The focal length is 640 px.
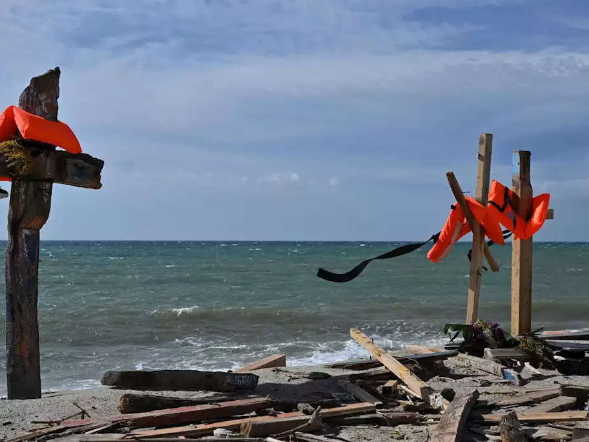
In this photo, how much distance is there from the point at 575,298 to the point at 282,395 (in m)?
22.7

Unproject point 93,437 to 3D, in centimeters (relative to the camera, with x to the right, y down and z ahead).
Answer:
(-158, 171, 500)

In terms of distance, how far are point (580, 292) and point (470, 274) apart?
2190 centimetres

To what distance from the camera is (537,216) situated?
30.4 ft

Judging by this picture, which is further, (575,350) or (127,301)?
(127,301)

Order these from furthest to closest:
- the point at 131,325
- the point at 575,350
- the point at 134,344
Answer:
the point at 131,325 > the point at 134,344 > the point at 575,350

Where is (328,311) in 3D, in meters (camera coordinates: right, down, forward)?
(1.13, 3.01, 21.62)

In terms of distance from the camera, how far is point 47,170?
6.69m

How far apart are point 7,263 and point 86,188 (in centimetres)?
117

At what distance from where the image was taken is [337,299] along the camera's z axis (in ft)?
82.8

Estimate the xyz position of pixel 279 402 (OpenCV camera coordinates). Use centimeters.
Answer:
(-15, 178, 632)

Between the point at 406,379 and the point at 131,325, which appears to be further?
the point at 131,325

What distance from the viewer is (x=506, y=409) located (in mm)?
6340

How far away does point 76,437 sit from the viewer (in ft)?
16.6

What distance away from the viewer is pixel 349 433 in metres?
5.64

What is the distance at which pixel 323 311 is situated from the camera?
2153 cm

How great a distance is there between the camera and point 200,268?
44.5 metres

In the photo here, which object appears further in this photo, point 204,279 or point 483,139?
point 204,279

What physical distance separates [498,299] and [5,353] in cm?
1926

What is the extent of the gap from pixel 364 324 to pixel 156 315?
6.43 m

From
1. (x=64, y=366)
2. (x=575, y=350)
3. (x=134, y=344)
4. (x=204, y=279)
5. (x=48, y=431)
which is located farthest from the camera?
(x=204, y=279)

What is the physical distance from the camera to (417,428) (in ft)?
18.9

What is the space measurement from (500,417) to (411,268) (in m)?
39.5
